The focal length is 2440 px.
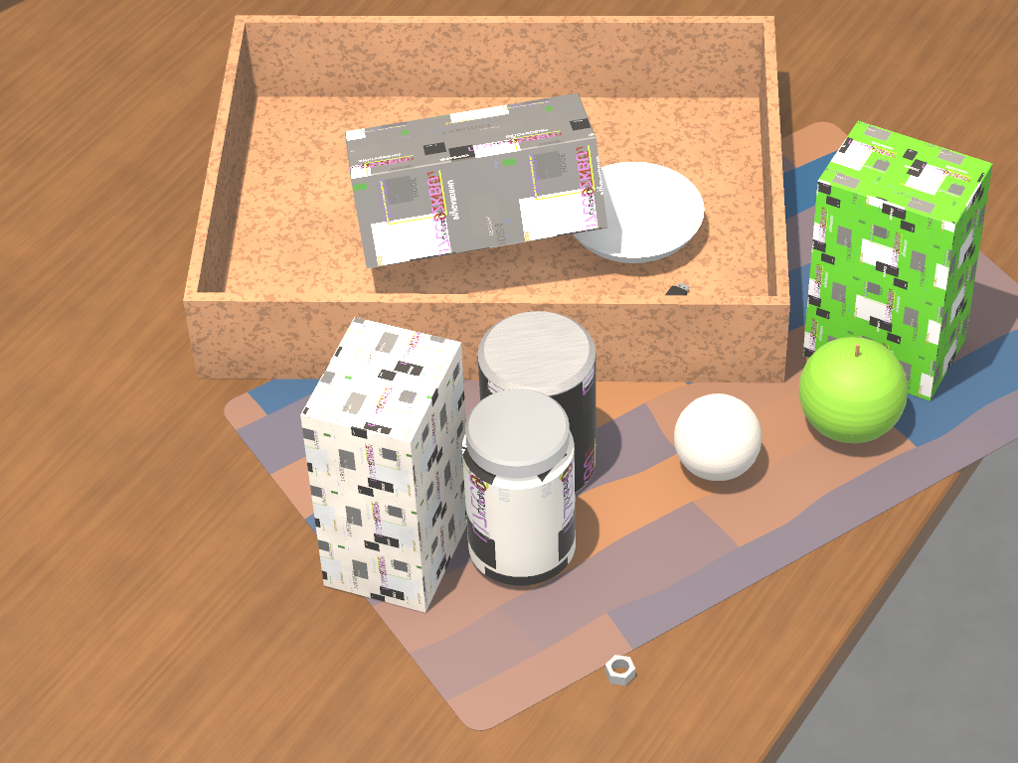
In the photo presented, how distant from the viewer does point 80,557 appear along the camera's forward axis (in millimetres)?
1565

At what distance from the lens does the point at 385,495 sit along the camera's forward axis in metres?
1.452

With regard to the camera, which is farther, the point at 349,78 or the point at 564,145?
the point at 349,78

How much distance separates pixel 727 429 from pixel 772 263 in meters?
0.154

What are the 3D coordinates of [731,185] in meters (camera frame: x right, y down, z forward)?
(0.162, -0.143, 1.781)

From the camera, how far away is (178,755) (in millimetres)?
1459

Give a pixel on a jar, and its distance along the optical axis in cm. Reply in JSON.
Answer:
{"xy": [519, 487], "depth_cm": 146.2}

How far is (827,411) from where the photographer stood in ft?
5.164

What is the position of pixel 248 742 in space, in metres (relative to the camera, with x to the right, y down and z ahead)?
(-0.157, 0.217, 1.464)

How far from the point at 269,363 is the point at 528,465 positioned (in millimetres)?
275

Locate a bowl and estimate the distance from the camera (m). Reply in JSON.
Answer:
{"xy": [644, 213], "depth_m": 1.758}

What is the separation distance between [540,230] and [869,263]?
9.12 inches

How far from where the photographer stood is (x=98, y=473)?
1.614m

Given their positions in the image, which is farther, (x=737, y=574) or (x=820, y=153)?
(x=820, y=153)

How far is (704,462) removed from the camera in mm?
1559

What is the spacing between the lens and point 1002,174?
1.786 m

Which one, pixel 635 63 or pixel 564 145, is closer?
pixel 564 145

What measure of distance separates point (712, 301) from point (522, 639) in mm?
262

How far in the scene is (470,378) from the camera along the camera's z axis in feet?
5.440
